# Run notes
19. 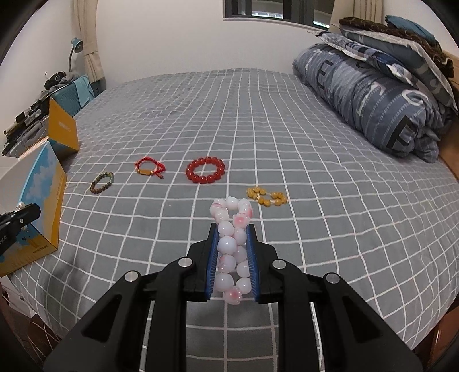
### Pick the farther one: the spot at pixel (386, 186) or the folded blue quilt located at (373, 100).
The folded blue quilt located at (373, 100).

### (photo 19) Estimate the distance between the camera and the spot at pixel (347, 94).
Roughly 19.1 in.

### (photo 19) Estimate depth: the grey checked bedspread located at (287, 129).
Roughly 19.0 in.

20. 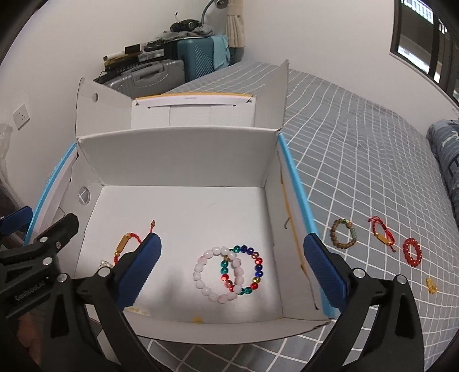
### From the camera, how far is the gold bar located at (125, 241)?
Roughly 8.9 in.

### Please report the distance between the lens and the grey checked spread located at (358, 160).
Roughly 17.2 in.

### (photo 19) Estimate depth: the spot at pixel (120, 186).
Roughly 11.6 in.

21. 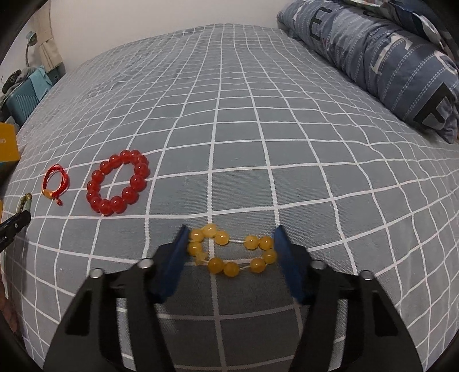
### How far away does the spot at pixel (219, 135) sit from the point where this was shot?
Roughly 7.0 in.

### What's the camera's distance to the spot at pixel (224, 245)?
Roughly 4.4 in.

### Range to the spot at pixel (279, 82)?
Roughly 11.4 in.

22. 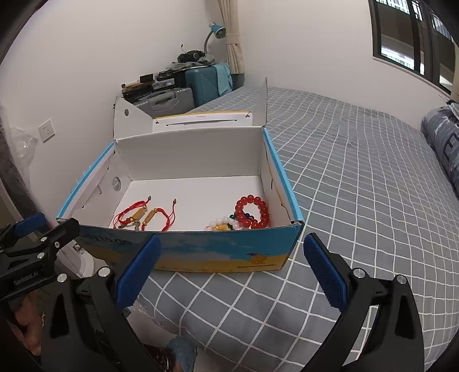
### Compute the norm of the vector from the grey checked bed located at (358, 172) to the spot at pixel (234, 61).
Roughly 44.9 in.

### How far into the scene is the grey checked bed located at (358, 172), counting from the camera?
Roughly 16.9 in.

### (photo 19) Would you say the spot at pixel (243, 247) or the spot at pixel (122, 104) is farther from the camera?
The spot at pixel (122, 104).

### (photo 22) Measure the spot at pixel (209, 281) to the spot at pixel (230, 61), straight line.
Roughly 53.1 in.

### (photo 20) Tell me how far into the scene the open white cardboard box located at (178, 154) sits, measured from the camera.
Roughly 10.1 in.

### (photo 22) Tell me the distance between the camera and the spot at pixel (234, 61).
Roughly 41.8 in.

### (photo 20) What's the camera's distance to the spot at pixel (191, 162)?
Roughly 10.6 in.

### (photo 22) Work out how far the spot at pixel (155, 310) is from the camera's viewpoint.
Roughly 7.7 in.

